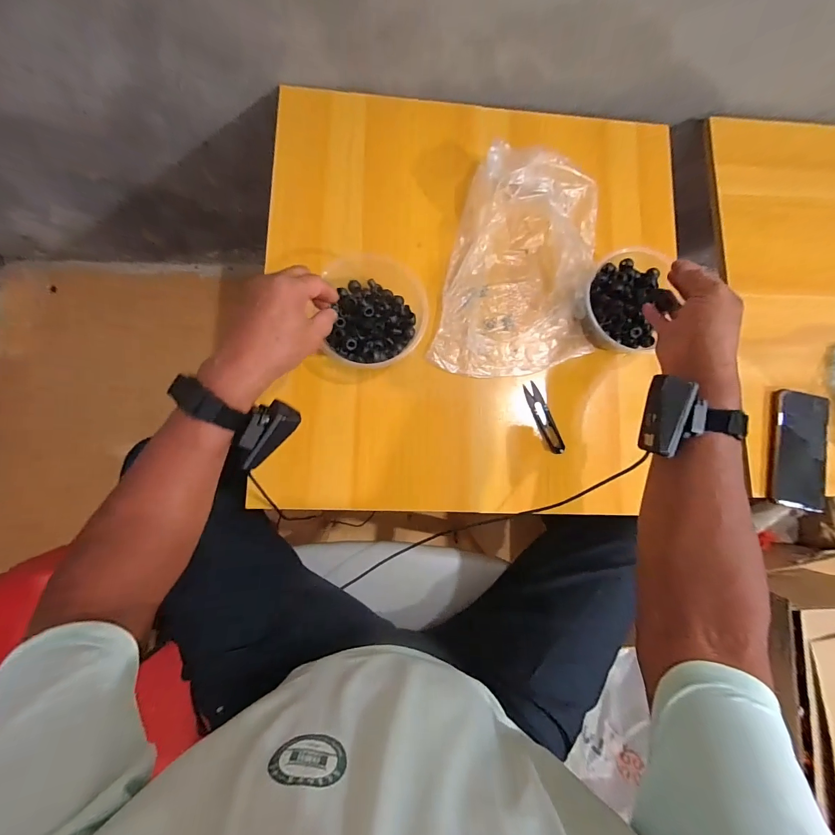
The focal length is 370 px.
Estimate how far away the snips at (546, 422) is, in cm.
50.5
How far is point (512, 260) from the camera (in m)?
0.466
